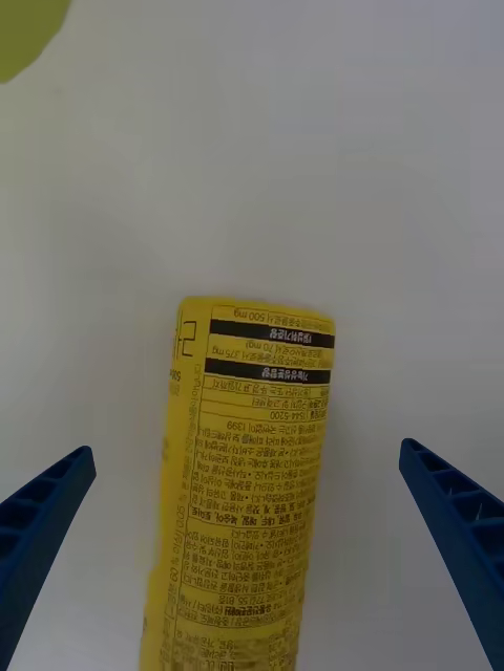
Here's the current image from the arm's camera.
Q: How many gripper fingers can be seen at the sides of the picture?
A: Two
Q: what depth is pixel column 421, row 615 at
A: The camera is 0.185 m from pixel column 421, row 615.
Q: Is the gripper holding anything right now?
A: No, nothing
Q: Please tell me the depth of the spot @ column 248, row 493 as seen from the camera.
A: Roughly 0.137 m from the viewpoint.
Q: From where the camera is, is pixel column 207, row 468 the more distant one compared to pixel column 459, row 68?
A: Nope
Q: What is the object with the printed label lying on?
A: The yellow labelled object is on a plain white surface.
